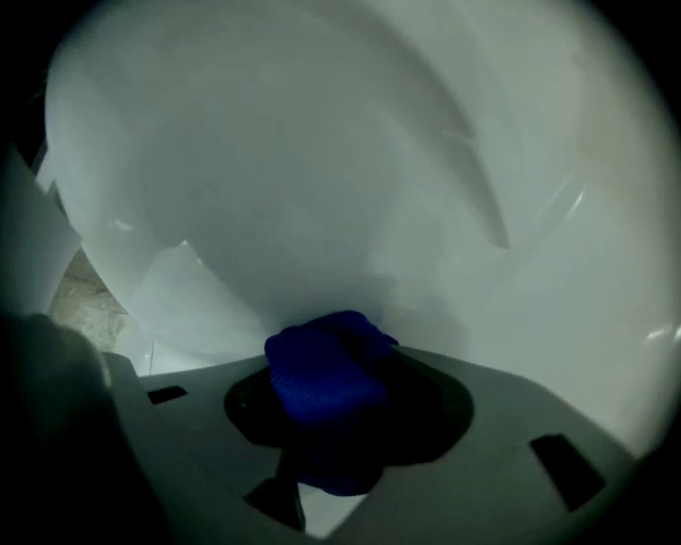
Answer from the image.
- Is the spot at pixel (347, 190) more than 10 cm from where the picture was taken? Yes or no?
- no
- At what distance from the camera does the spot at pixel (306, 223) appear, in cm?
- 7.6 cm
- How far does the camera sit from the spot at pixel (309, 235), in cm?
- 7.7 cm
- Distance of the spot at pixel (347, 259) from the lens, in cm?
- 8.3 cm
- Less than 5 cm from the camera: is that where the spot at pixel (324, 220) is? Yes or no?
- no
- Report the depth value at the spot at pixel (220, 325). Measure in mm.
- 79 mm
